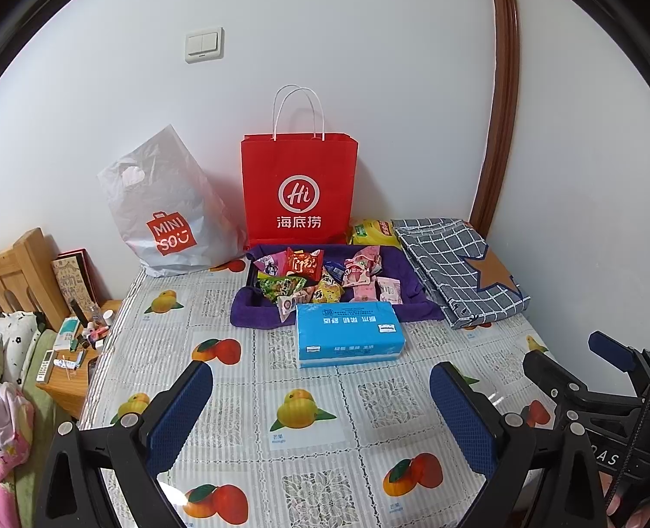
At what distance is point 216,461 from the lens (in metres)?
0.236

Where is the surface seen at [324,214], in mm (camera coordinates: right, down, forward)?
(0, -108, 568)

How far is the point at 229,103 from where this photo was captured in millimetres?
500

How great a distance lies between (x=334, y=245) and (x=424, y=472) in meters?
0.482

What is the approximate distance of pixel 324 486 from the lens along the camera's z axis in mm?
226

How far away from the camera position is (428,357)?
398 mm

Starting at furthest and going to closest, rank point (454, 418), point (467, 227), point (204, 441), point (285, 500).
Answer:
point (467, 227)
point (204, 441)
point (285, 500)
point (454, 418)

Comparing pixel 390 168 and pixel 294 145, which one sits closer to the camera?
pixel 294 145

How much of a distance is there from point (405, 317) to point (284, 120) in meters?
0.502

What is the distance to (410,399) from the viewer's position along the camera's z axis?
331 millimetres

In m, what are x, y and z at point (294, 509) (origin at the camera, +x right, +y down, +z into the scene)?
(-0.033, 0.269, 0.198)

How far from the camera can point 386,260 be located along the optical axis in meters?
0.607

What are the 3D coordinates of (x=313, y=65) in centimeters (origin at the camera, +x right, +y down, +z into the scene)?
(-2.5, -45.9, 48.5)

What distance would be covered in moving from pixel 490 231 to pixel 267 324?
73.8 cm

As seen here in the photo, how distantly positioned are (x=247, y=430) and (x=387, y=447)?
7.09 inches

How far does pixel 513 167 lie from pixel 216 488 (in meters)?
0.962

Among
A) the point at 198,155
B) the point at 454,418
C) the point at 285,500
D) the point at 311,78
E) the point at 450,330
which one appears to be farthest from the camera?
the point at 198,155

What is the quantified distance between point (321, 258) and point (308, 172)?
7.03 inches

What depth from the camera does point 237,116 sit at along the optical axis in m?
0.522

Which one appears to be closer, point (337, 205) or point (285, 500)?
point (285, 500)

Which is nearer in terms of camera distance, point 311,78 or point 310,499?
point 310,499

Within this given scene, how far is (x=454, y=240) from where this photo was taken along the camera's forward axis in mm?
646

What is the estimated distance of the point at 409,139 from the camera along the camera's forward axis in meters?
0.623
